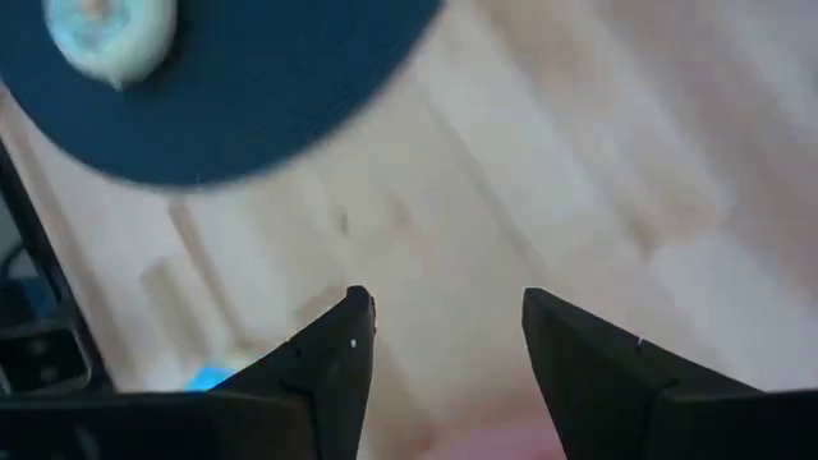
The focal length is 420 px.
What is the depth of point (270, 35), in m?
0.246
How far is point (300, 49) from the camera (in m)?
0.240
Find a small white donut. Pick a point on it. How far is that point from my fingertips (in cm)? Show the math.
Where the fingertips would meet: at (450, 305), depth ≈ 10.9 cm
Small white donut: at (111, 33), depth ≈ 24.6 cm
Forward = object depth - fingertip depth = 24.6 - 10.9 = 13.7 cm
Right of the fingertips ≈ -18.9 cm
Down from the fingertips ≈ -13.9 cm
Distance = √(forward² + right² + down²) = √(13.7² + (-18.9)² + (-13.9)²) = 27.2 cm
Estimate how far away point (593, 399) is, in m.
0.074
